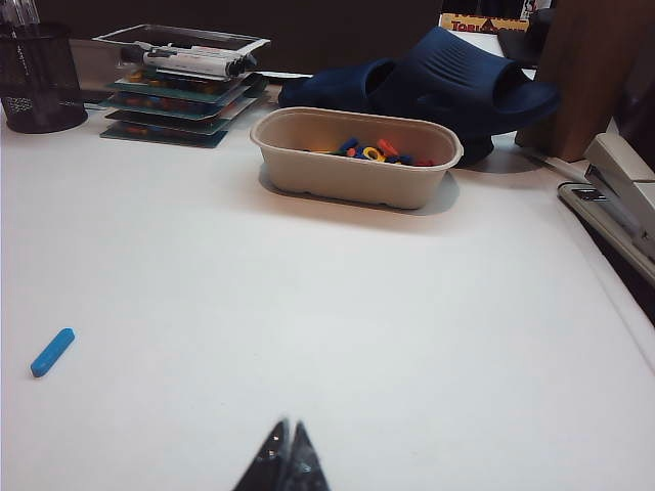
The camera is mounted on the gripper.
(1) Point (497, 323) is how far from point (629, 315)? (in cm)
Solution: Best guess: 9.5 cm.
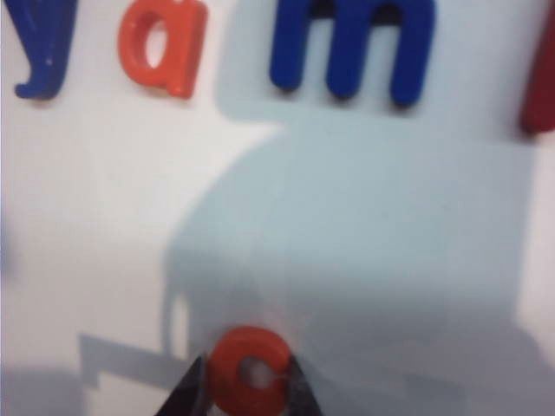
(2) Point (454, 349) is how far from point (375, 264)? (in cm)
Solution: Best guess: 2.5 cm.
